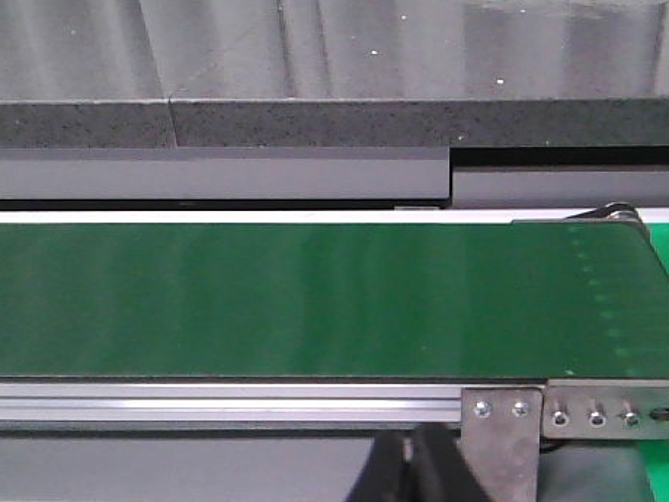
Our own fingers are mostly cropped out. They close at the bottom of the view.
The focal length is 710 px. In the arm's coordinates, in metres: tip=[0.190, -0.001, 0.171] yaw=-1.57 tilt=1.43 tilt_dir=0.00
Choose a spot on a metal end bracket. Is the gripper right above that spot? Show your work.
Metal end bracket: at (601, 416)
Going straight down, the gripper lands: below the picture
Offset right in the picture: about 0.074 m
Offset up in the picture: about 0.143 m
Picture right, in the arm's axes = (cos(yaw), sin(yaw)) = (cos(-1.57), sin(-1.57)) = (0.001, -1.000)
Picture up, in the arm's axes = (-sin(yaw), cos(yaw)) = (1.000, 0.001)
Move = offset right * picture right + offset up * picture up = 0.074 * (0.001, -1.000) + 0.143 * (1.000, 0.001) = (0.143, -0.074) m
Goal = tip + move = (0.190, -0.001) + (0.143, -0.074) = (0.333, -0.075) m
Distance to move = sqrt(0.143^2 + (-0.074)^2) = 0.161 m
Lined up (within 0.02 m)? 0.161 >= 0.02, so no
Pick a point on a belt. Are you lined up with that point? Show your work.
Belt: at (295, 296)
Going straight down, the gripper lands: below the picture
Offset right in the picture: about -0.059 m
Offset up in the picture: about 0.218 m
Picture right, in the arm's axes = (cos(yaw), sin(yaw)) = (cos(-1.57), sin(-1.57)) = (0.001, -1.000)
Picture up, in the arm's axes = (-sin(yaw), cos(yaw)) = (1.000, 0.001)
Move = offset right * picture right + offset up * picture up = -0.059 * (0.001, -1.000) + 0.218 * (1.000, 0.001) = (0.218, 0.059) m
Goal = tip + move = (0.190, -0.001) + (0.218, 0.059) = (0.408, 0.058) m
Distance to move = sqrt(0.218^2 + 0.059^2) = 0.226 m
Lined up (within 0.02 m)? 0.226 >= 0.02, so no
